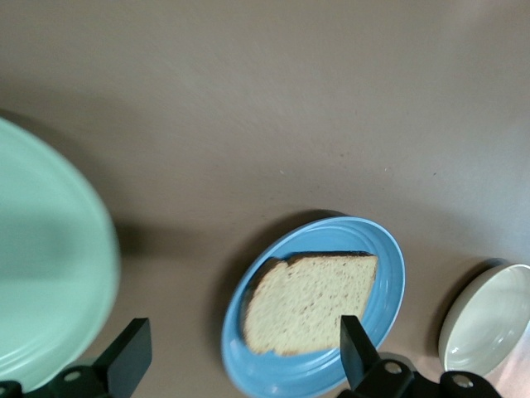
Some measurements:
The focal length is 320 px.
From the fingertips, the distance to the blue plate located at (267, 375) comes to 18.4 cm.
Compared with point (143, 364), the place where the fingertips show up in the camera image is higher.
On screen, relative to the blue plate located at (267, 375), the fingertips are higher.
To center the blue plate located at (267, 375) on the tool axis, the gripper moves 1.0 cm to the right and 12.0 cm down.
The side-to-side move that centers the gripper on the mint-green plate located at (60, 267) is 12.8 cm to the left.
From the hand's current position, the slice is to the right.
